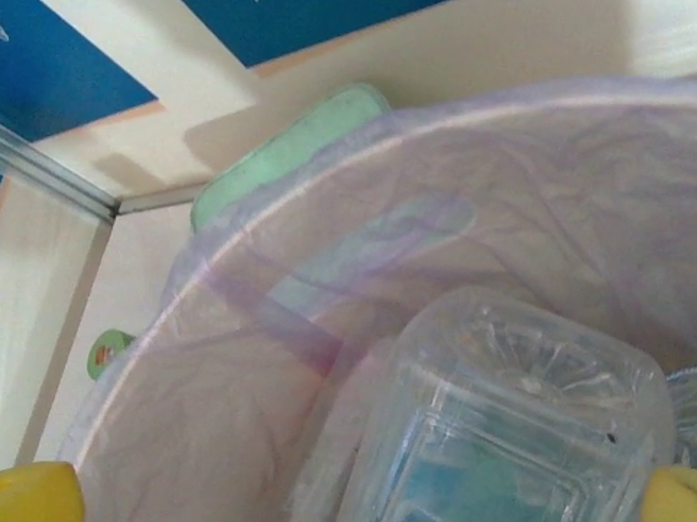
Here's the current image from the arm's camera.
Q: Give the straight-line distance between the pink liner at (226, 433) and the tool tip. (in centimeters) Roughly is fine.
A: Something like 14 cm.
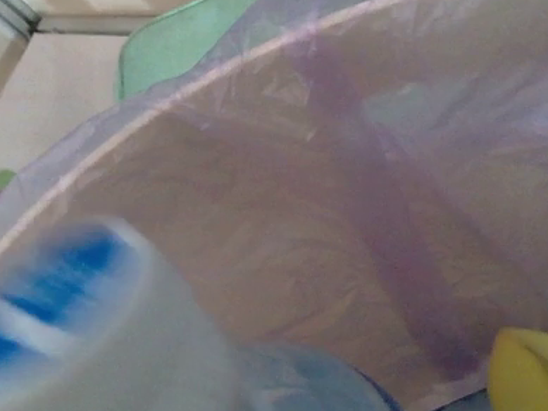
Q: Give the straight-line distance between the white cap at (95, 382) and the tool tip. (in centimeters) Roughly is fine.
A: Something like 3 cm.
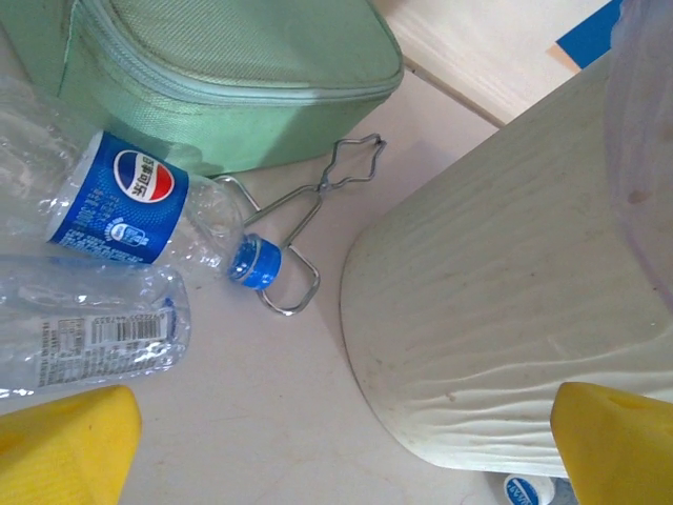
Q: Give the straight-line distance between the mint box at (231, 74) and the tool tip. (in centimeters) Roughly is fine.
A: Something like 17 cm.
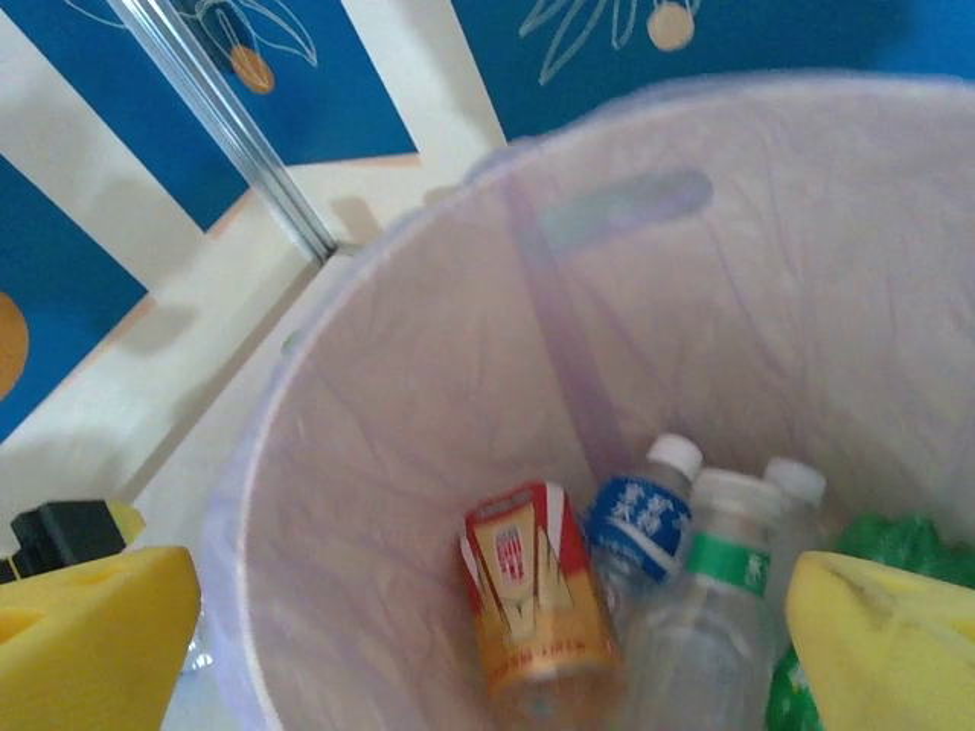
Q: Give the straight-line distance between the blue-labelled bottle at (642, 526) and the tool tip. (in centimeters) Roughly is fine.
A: Something like 24 cm.
